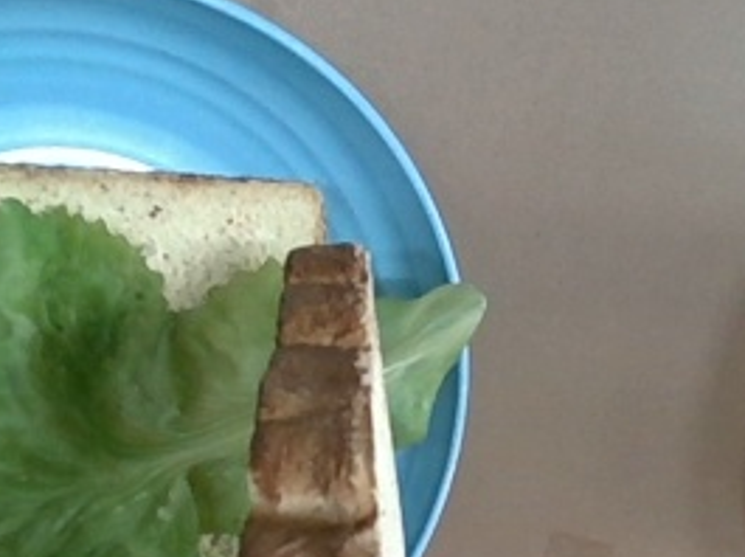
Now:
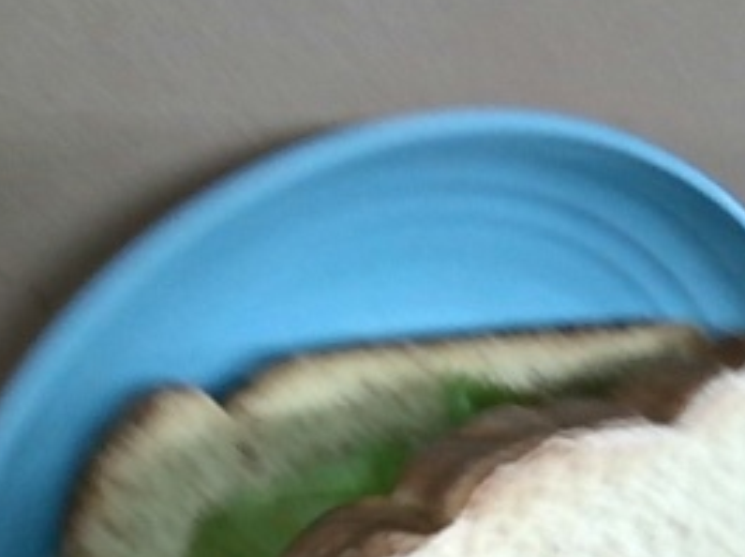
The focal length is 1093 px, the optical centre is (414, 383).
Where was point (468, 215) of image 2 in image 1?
[97, 61]
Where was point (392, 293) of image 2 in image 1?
[28, 126]
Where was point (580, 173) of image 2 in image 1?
[194, 30]
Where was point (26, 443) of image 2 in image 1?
out of view
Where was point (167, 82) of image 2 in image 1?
out of view
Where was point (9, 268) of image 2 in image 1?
out of view
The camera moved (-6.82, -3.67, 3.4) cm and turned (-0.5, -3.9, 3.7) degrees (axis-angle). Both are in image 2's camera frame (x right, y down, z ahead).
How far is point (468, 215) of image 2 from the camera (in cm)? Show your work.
In image 1: (97, 61)
Lens distortion: small
Without the rotation = (97, 61) rotated by (0.5, 3.9, -3.7) degrees = (156, 75)
Disparity in x = 156 - 468 = -312 px
Pixels from centre = 156 - 414 = -258 px
Depth = (focal length × move right - pixels from centre × move ahead) / disparity = (1093 × (-6.82) - (-258) × 3.4) / (-312) = (-7454.26 - (-877.2)) / (-312) = -6577.06 / (-312) = 21.1 cm
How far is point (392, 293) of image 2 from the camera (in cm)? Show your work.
In image 1: (28, 126)
Lens distortion: small
Without the rotation = (28, 126) rotated by (0.5, 3.9, -3.7) degrees = (94, 144)
Disparity in x = 94 - 392 = -298 px
Pixels from centre = 94 - 414 = -320 px
Depth = (focal length × move right - pixels from centre × move ahead) / disparity = (1093 × (-6.82) - (-320) × 3.4) / (-298) = (-7454.26 - (-1088)) / (-298) = -6366.26 / (-298) = 21.4 cm
